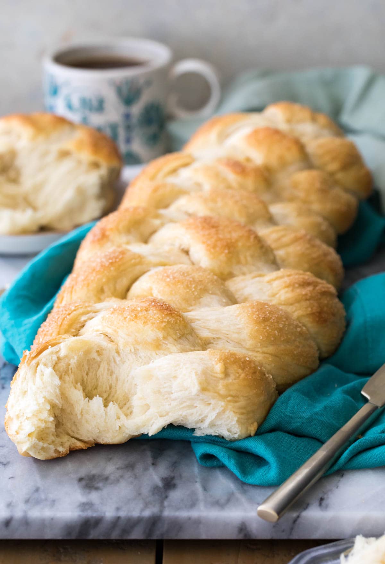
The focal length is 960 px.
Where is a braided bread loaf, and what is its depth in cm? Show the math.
Location: (197, 288)
Endpoints: (37, 455), (344, 139)
Apparent size = √((344 − 37)² + (455 − 139)²) = 441 px
Real size ≈ 22.3 cm
Depth = focal length × real size / apparent size = 960 × 22.3 / 441 = 48.5 cm
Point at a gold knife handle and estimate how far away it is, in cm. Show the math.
Location: (315, 466)
Endpoints: (261, 517), (376, 406)
Apparent size = √((376 − 261)² + (517 − 406)²) = 160 px
Real size ≈ 7.2 cm
Depth = focal length × real size / apparent size = 960 × 7.2 / 160 = 43.2 cm
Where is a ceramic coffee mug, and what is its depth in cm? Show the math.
Location: (123, 92)
Endpoints: (45, 78), (216, 105)
Apparent size = √((216 − 45)² + (105 − 78)²) = 173 px
Real size ≈ 12.8 cm
Depth = focal length × real size / apparent size = 960 × 12.8 / 173 = 71.0 cm
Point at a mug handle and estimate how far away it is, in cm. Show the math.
Location: (206, 75)
Endpoints: (189, 117), (199, 58)
Apparent size = √((199 − 189)² + (117 − 58)²) = 60 px
Real size ≈ 4.6 cm
Depth = focal length × real size / apparent size = 960 × 4.6 / 60 = 73.6 cm
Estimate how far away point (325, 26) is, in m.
0.783
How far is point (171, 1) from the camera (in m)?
0.769
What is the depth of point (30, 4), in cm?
76.2
